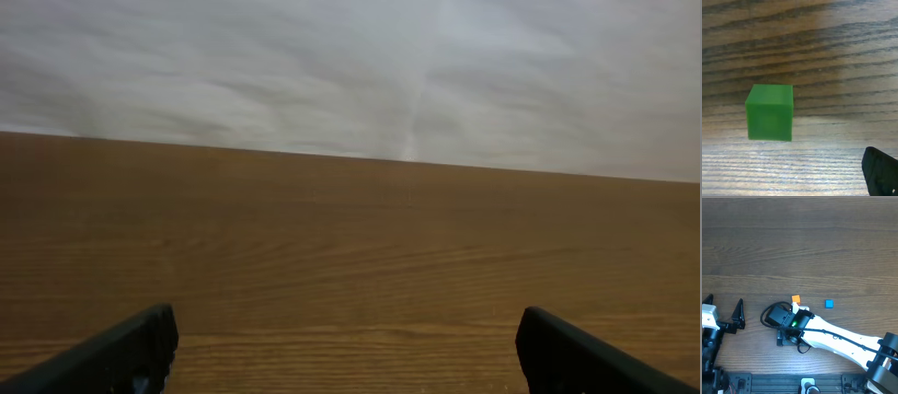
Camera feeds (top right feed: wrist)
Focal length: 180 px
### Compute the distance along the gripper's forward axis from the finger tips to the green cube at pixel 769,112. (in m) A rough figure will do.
Roughly 0.01 metres ahead of the tips.

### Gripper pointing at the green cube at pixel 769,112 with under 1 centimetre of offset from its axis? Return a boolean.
false

